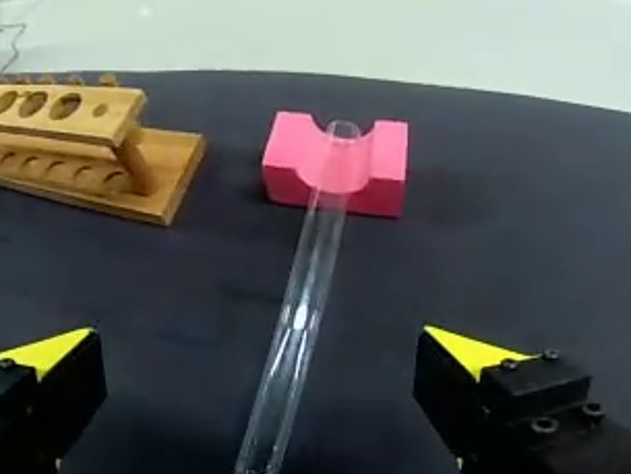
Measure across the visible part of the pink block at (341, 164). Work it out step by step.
True span ≈ 7.8 cm
Endpoints: (263, 157), (405, 170)
Span in pixels = √((405 − 263)² + (170 − 157)²) = 143 px
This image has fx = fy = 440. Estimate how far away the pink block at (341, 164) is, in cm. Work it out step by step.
Depth = focal length × true span / span in pixels = 440 × 7.8 / 143 = 24.0 cm
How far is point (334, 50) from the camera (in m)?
1.668
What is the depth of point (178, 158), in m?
0.288
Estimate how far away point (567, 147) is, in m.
0.261
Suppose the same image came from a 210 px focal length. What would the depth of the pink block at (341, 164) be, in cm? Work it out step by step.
Depth = focal length × true span / span in pixels = 210 × 7.8 / 143 = 11.5 cm
